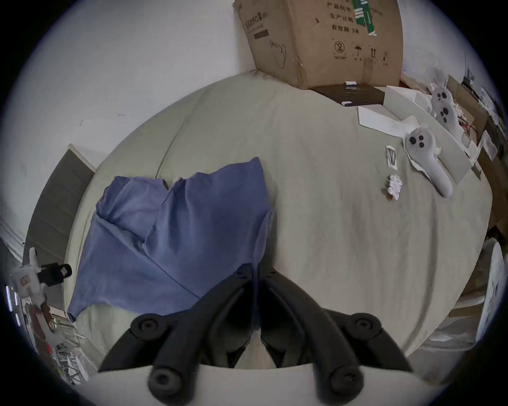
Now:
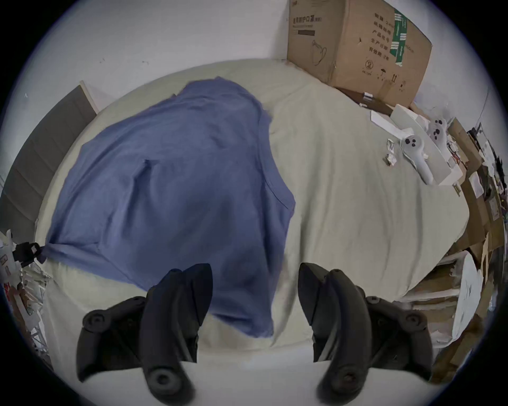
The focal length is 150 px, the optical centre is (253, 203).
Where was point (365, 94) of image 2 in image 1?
[347, 84]
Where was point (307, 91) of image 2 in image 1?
[273, 110]
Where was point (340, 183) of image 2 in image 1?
[307, 270]
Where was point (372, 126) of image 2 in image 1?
[362, 132]
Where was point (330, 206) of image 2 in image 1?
hidden
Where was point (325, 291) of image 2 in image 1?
on the gripper
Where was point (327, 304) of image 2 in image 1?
on the gripper
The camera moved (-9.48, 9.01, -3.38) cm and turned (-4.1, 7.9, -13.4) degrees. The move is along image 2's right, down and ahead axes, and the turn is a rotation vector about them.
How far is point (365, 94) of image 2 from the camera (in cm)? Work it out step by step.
Match in image 1: (347, 84)
Lens distortion: too large to triangulate
Estimated depth ≈ 37.7 cm
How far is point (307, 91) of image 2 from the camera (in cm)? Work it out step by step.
Match in image 1: (273, 110)
Lens distortion: too large to triangulate
Estimated depth ≈ 32.4 cm
